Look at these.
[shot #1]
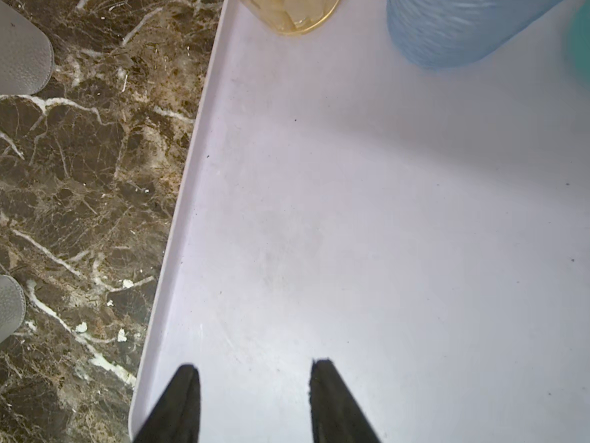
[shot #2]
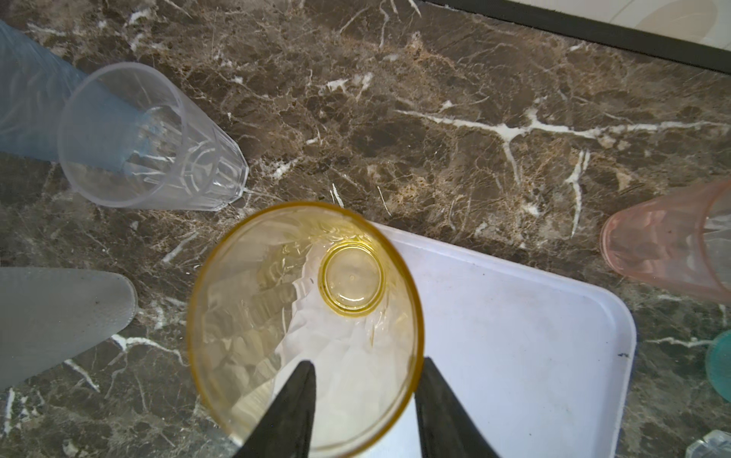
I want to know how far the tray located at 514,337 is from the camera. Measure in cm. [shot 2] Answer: The depth is 21.4 cm.
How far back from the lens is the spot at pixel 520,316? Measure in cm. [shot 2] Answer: It's about 21.4 cm away.
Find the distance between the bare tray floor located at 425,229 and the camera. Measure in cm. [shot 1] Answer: Its depth is about 21.1 cm.
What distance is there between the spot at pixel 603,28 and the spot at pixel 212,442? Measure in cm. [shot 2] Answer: Looks like 50.7 cm.
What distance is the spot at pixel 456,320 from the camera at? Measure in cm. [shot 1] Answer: That's 21.4 cm.
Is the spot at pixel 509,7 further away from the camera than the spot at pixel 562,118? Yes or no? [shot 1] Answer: no
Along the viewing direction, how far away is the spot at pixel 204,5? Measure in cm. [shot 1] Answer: That's 22.2 cm.
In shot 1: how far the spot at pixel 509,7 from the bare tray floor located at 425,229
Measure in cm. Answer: Approximately 11.9 cm.
